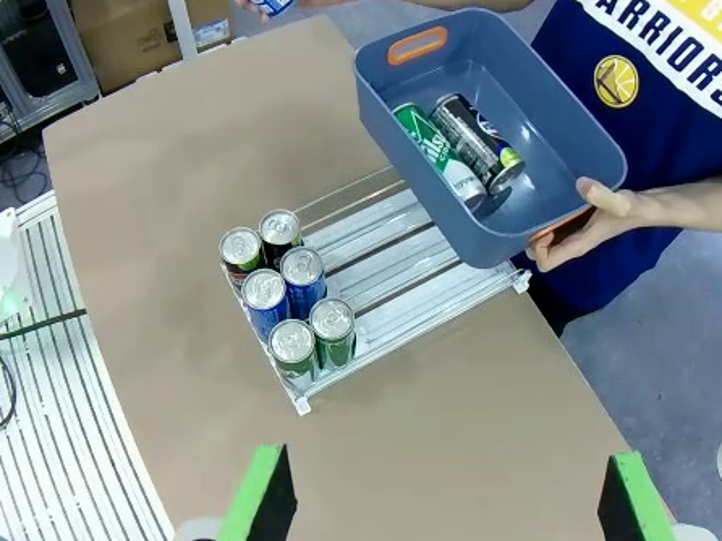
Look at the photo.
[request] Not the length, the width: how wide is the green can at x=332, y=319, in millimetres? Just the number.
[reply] 44
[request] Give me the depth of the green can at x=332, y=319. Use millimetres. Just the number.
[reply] 657
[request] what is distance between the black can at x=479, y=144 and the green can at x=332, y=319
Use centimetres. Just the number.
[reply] 25.4
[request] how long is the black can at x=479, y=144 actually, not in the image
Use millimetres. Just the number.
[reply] 118
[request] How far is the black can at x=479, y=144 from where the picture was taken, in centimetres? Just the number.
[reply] 59.5
